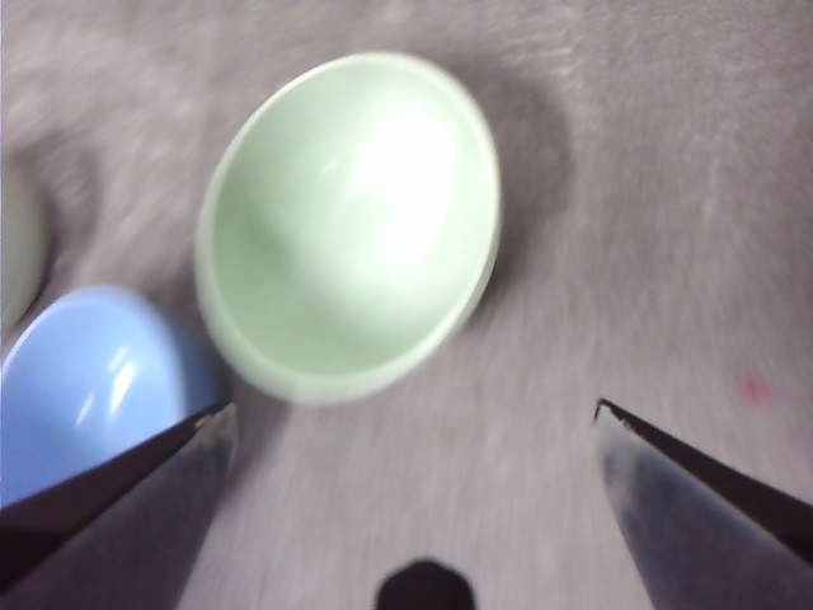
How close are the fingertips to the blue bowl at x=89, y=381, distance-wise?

Estimated at 258 mm.

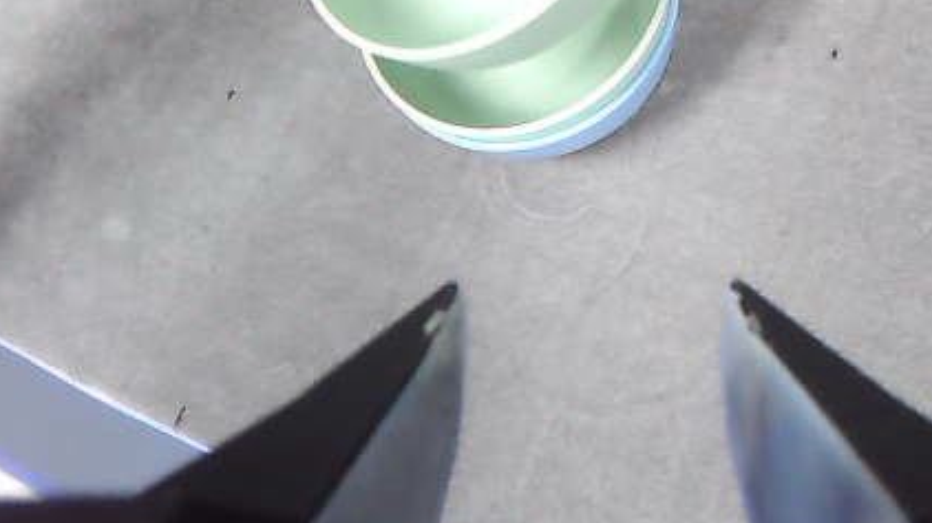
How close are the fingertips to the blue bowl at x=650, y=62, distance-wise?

Estimated at 265 mm.

